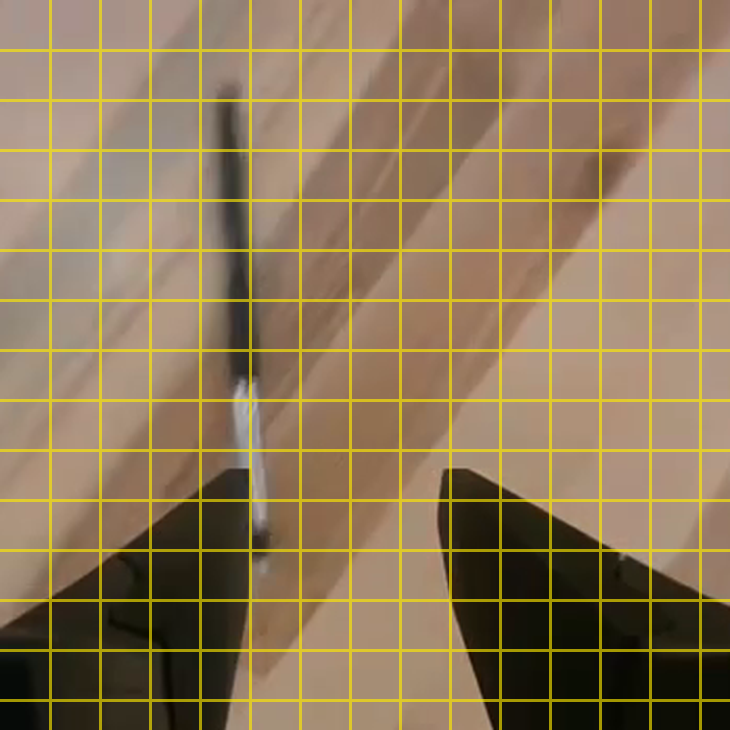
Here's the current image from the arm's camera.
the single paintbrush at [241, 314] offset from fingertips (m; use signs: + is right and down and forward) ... -0.03, -0.01, 0.09
